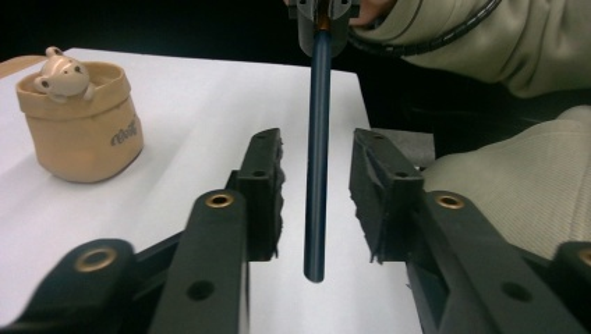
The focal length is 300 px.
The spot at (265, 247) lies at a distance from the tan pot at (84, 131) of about 8.7 inches.
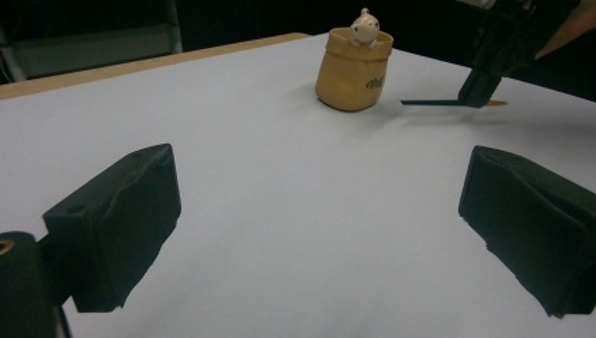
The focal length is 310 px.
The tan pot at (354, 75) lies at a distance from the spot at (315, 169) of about 5.4 inches.
